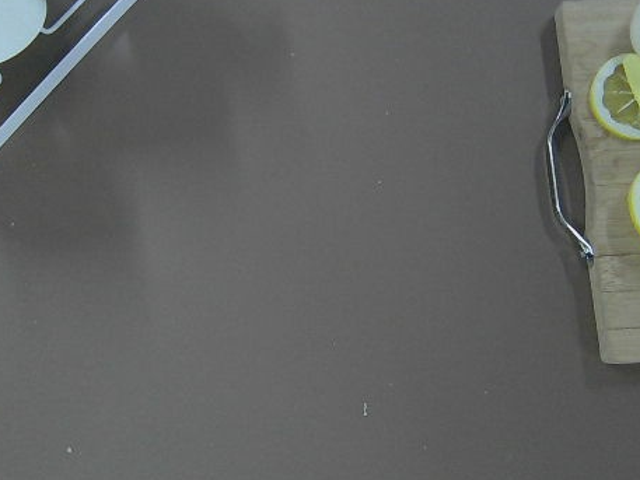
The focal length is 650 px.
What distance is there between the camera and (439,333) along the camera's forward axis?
1.352 feet

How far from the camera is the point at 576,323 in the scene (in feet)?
1.343

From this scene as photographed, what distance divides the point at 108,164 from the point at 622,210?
334 mm

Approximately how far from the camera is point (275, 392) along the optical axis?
1.347 ft

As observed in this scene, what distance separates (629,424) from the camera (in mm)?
399

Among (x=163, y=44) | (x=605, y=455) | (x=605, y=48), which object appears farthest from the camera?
(x=163, y=44)

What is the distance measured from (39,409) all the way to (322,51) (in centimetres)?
29.9

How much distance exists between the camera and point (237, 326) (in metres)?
0.418

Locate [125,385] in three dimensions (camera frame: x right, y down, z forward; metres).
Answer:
(-0.123, 0.092, 0.415)

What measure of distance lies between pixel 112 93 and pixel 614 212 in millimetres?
340

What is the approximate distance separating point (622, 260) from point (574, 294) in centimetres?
3.5

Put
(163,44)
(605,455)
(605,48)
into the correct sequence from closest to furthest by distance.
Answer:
(605,455) → (605,48) → (163,44)

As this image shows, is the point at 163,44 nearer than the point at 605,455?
No

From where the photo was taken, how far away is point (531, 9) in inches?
17.52

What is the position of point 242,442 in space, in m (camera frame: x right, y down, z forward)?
(-0.047, 0.124, 0.406)

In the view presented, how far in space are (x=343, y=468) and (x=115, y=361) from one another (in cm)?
15.7

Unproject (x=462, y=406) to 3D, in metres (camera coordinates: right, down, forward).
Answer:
(0.087, 0.102, 0.404)

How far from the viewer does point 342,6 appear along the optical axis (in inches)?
17.77

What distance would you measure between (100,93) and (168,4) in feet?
0.263

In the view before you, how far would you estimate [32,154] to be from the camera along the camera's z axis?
0.443 m

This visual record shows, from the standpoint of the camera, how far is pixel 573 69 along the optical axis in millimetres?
422
